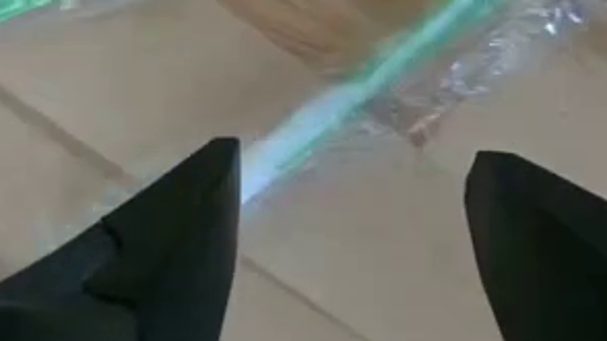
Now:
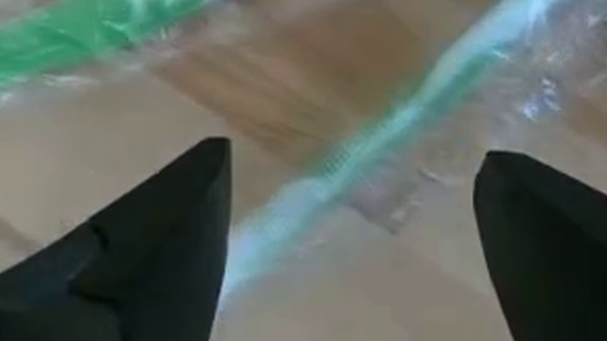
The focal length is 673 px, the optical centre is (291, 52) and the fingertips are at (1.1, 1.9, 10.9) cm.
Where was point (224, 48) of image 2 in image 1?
out of view
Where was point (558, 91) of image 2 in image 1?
[576, 11]
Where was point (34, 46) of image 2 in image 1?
out of view
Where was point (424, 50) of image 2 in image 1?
out of view
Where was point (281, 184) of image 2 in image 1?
[311, 94]
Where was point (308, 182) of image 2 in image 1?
[336, 92]
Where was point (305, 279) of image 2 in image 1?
[332, 186]
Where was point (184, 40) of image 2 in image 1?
out of view
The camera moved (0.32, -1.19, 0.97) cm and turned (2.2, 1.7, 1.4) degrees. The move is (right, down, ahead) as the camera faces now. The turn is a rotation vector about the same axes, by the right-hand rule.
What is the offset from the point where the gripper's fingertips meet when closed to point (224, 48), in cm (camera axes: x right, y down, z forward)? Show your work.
Same point in image 1: out of view, so can't triangulate
Depth: about 12.7 cm
Right of the camera = (x - centre x) * depth / focal length = (224 - 291) * 12.7 / 673 = -1.3 cm
Down from the camera = (y - centre y) * depth / focal length = (48 - 52) * 12.7 / 673 = -0.1 cm
Offset = (right, down, depth) - fingertips = (-1.3, -0.1, 12.7) - (1.1, 1.9, 10.9) = (-2.4, -2.0, 1.8) cm
Between the fingers? no
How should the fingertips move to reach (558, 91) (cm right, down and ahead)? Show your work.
Same point in image 1: (576, 11)
Lens distortion: small
Without the rotation = (576, 11) rotated by (-2.2, -1.7, -1.4) degrees = (552, 31)
Shift in y = 31 - 91 = -60 px
Pixels from centre = 31 - 52 = -21 px
Depth = (focal length * move down - pixels from centre * move ahead) / shift = (673 * (-1.19) - (-21) * 0.97) / (-60) = (-800.87 - (-20.37)) / (-60) = -780.5 / (-60) = 13.0 cm
Right of the camera = (x - centre x) * depth / focal length = (558 - 291) * 13.0 / 673 = 5.2 cm
Down from the camera = (y - centre y) * depth / focal length = (91 - 52) * 13.0 / 673 = 0.8 cm
Offset = (right, down, depth) - fingertips = (5.2, 0.8, 13.0) - (1.1, 1.9, 10.9) = (4.1, -1.1, 2.1) cm
Between the fingers? no
